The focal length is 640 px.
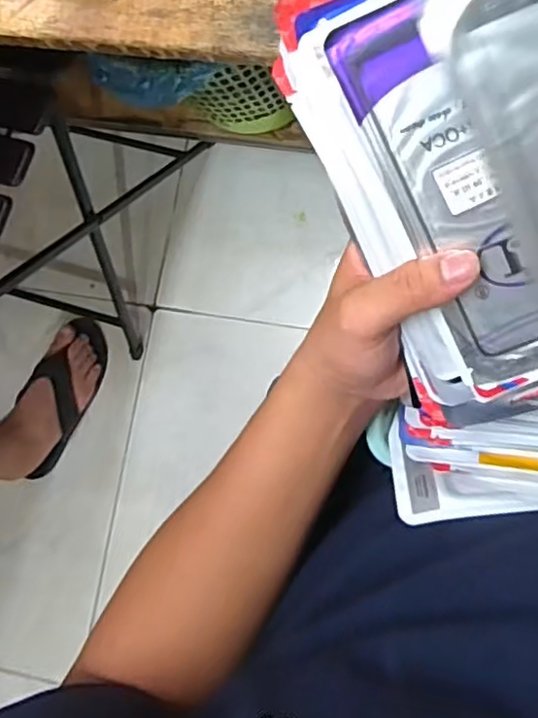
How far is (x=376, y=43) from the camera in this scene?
0.252m

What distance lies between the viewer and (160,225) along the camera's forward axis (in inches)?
44.82

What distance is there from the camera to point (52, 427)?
1.136 meters

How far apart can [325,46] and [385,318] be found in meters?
0.127

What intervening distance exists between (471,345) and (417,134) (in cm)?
10.7

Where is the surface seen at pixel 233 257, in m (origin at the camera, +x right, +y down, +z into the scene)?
(-0.055, -0.190, 1.149)

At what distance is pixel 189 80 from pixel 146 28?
28.1 cm

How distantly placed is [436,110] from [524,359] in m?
0.129

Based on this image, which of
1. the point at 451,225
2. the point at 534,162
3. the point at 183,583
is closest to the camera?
the point at 534,162

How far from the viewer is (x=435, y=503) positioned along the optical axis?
37.3 centimetres

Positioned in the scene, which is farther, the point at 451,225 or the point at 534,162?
the point at 451,225

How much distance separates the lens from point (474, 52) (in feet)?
0.802

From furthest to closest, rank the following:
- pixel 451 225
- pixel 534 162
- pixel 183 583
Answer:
pixel 183 583
pixel 451 225
pixel 534 162

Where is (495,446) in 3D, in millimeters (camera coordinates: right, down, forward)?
(132, 46, 375)

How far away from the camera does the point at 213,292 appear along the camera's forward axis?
1.151 metres

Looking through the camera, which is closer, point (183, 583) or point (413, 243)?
point (413, 243)

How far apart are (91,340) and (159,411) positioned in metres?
0.163

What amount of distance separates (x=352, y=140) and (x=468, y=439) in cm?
19.2

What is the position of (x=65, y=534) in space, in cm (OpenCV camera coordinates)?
(-30.3, 24.8, 118.4)

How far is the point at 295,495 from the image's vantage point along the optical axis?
389 millimetres

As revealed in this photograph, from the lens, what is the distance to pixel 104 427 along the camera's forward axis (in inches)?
45.98

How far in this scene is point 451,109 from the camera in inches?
10.23
